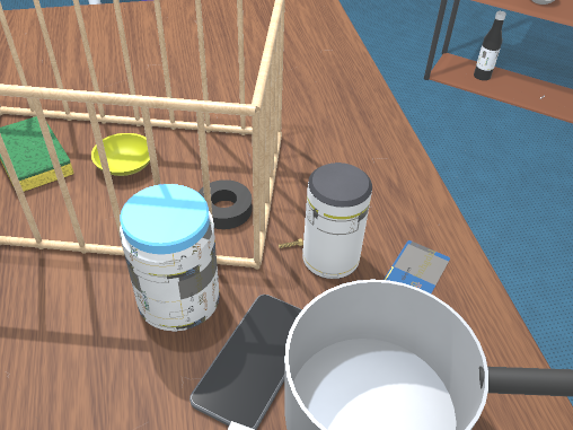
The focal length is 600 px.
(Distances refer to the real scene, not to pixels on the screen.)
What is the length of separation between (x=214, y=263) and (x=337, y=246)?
132 mm

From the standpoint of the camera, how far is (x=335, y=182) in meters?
0.617

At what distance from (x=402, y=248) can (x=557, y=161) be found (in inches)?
51.12

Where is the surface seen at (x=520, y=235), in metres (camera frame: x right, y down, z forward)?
(0.618, 0.054, 1.592)

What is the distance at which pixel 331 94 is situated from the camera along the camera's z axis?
942 mm

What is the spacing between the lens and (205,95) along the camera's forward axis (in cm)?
82.1

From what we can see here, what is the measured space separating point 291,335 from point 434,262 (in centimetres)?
25.7

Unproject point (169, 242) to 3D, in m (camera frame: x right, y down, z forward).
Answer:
(-0.103, 0.024, 0.535)

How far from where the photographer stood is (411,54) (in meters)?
2.216

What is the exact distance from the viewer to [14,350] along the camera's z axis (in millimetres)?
607

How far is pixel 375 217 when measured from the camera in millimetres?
755

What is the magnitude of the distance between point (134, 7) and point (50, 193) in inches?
19.53

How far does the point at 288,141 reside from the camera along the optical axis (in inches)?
33.70

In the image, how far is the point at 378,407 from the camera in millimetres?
570

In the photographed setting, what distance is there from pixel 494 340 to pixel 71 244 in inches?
18.87

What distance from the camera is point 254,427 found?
1.801ft

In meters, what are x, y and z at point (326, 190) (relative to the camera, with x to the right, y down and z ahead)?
(0.040, -0.025, 0.608)
